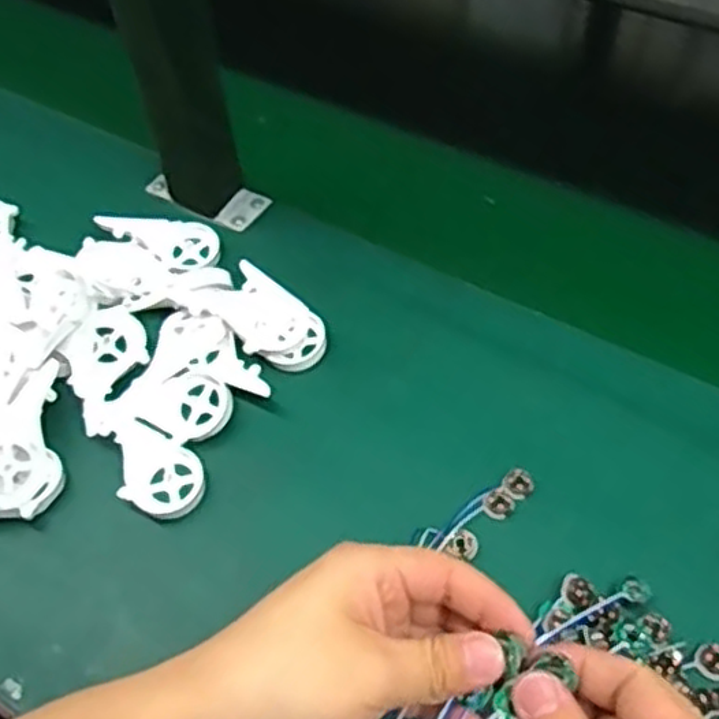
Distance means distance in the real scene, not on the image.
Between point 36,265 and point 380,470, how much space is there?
0.295 meters

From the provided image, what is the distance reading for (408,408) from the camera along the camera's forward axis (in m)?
0.548

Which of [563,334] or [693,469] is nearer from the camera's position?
[693,469]

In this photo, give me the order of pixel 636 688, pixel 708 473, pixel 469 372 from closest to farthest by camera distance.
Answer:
pixel 636 688, pixel 708 473, pixel 469 372

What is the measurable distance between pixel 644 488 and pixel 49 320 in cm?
39.7

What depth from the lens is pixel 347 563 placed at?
336mm

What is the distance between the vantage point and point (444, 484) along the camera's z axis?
51.0 cm

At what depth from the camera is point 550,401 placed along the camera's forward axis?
54.8cm

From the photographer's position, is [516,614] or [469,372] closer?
[516,614]

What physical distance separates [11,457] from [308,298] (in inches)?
8.89

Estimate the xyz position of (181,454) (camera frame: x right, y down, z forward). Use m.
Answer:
(-0.112, 0.061, 0.528)

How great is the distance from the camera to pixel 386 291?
2.034 ft

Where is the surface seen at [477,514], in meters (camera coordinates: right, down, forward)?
(0.069, 0.092, 0.495)

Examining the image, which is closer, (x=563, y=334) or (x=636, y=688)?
(x=636, y=688)

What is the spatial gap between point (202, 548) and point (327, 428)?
0.107m

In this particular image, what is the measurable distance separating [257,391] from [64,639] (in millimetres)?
183

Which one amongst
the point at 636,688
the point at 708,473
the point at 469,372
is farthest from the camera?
the point at 469,372

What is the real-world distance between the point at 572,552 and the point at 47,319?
1.207 ft

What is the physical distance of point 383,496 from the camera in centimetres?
50.6

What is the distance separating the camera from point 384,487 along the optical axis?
20.08 inches

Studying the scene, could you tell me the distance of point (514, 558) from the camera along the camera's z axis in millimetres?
479

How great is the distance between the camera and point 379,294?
61.9 centimetres

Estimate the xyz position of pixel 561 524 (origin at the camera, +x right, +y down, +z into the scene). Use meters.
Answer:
(0.116, 0.096, 0.487)
